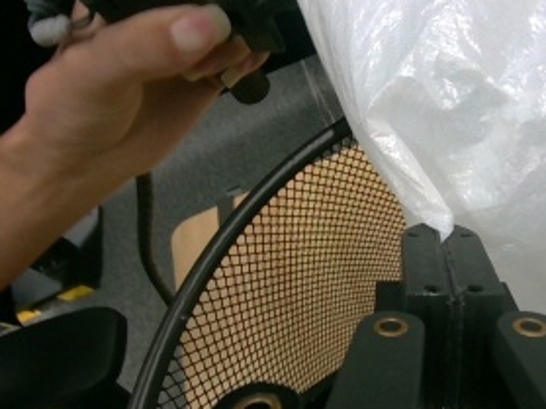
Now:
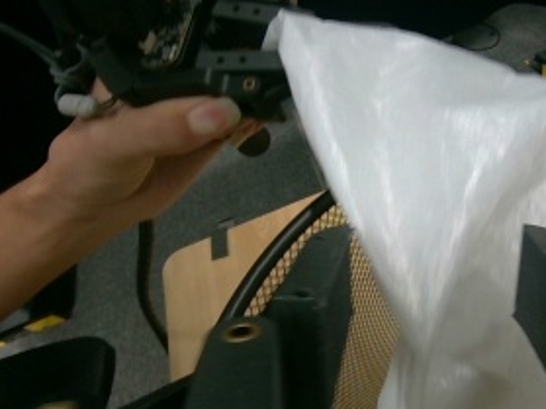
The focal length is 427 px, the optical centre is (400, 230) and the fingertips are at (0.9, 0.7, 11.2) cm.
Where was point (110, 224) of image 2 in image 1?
[104, 178]
